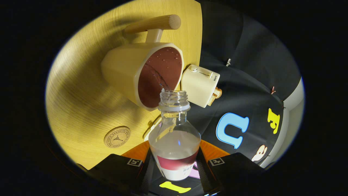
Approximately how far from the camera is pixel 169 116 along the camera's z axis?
0.091 m

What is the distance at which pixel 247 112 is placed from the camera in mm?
642

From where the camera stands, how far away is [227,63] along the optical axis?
2.822 ft

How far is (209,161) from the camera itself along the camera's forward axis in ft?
0.213

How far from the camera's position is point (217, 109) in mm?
686

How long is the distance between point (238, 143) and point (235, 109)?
1.126 feet

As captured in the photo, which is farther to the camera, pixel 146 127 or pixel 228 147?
pixel 228 147

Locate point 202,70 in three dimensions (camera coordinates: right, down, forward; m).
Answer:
(0.117, -0.164, 0.375)

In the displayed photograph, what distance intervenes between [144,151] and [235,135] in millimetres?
742

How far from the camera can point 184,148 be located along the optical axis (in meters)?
0.081

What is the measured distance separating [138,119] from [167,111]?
0.726 ft

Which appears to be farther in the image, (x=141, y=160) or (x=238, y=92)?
(x=238, y=92)

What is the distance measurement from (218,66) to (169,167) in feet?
3.757

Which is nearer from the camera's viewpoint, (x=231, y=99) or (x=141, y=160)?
(x=141, y=160)

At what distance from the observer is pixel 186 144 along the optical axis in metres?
0.084

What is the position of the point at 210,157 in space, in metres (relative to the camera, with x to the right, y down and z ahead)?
(0.038, 0.073, 0.076)

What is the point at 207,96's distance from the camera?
38.1 cm
